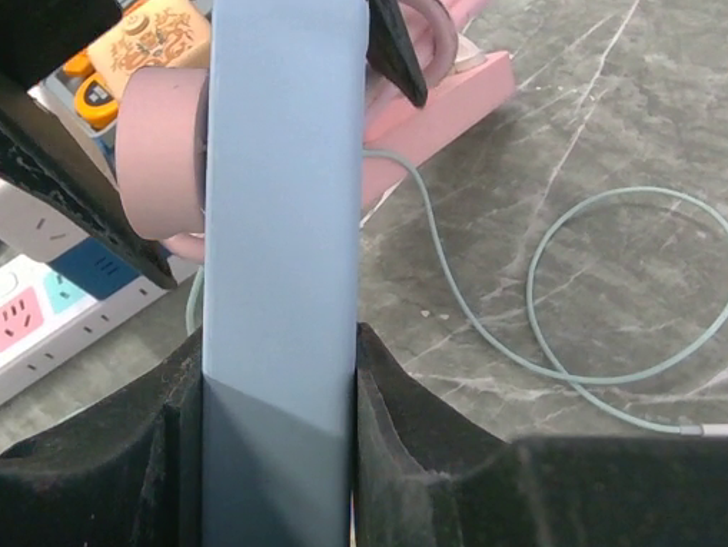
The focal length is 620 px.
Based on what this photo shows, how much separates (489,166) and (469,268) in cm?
7.0

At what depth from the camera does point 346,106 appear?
0.106 meters

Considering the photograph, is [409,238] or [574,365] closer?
[574,365]

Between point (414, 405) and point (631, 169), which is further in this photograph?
point (631, 169)

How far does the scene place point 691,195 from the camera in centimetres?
34.3

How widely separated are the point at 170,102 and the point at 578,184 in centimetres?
29.6

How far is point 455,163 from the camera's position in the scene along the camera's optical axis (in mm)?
389

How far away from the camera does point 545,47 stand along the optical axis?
415 mm

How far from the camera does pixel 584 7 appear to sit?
1.388 ft

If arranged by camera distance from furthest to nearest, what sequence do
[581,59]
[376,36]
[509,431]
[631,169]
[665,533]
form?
[581,59], [631,169], [509,431], [376,36], [665,533]

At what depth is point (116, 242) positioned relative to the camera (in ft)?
0.519

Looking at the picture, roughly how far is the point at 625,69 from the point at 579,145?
0.064 m

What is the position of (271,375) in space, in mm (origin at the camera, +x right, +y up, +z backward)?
(-16, -18, -107)

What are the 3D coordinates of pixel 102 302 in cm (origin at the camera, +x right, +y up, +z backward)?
(-16.0, -1.8, -36.6)

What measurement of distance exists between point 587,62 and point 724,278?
0.537 feet

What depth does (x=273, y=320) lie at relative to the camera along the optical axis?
10.7 centimetres

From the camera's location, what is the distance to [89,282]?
1.142 ft

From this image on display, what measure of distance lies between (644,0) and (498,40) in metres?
0.094

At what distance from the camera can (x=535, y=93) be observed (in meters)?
0.399

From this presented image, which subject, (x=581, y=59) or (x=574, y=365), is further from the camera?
(x=581, y=59)

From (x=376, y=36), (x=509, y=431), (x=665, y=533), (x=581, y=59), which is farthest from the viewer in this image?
(x=581, y=59)

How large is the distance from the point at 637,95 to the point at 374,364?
33.5 centimetres

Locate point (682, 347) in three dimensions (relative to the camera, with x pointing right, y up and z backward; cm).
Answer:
(15.0, -3.5, -30.7)
